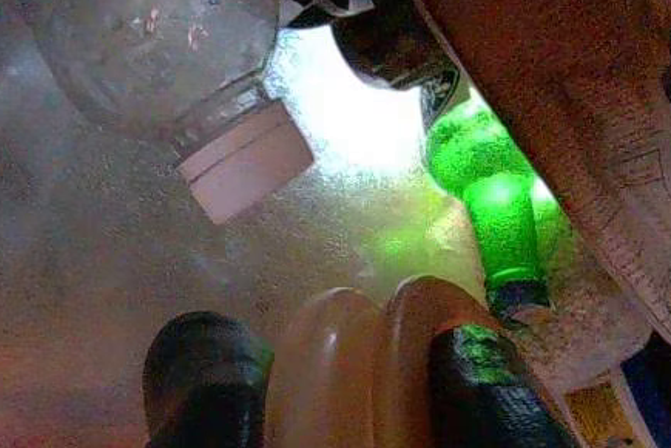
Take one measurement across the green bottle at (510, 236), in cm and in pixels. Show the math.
Real size ~ 11.3 cm
Edge pixels: (455, 109), (543, 311)
Size in pixels = sqrt((543 - 455)**2 + (311 - 109)**2) = 220 px
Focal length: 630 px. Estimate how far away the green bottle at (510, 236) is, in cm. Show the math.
Depth = focal length * real size / size in pixels = 630 * 11.3 / 220 = 32.4 cm
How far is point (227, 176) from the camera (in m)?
0.13
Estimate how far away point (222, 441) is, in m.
0.07
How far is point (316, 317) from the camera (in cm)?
8.8
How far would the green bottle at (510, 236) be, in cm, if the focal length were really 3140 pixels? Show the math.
Depth = focal length * real size / size in pixels = 3140 * 11.3 / 220 = 161.3 cm
